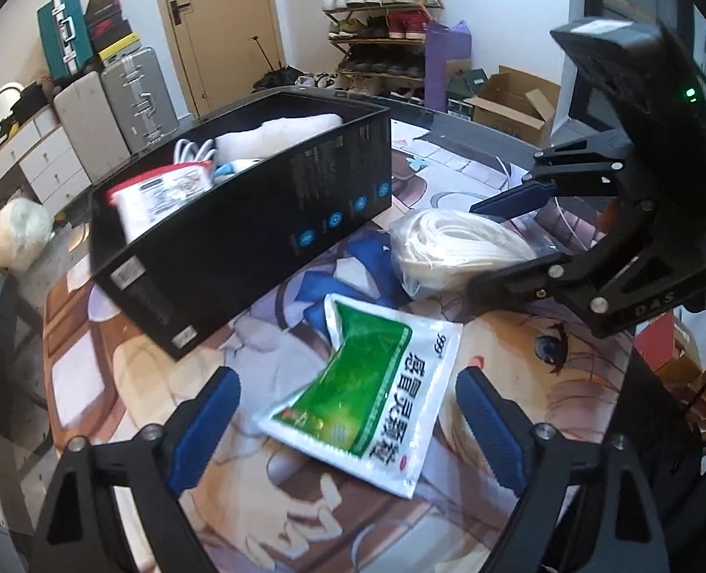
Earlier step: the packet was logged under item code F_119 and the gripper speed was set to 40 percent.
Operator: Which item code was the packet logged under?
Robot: F_119
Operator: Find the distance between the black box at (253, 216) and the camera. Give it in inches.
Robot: 5.2 inches
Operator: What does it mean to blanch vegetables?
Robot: Boil briefly, then cool in ice water
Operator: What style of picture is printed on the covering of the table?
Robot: Anime or cartoon style
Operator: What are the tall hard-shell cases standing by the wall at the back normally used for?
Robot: Carrying belongings when travelling
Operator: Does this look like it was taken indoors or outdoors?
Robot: Indoors, in a room
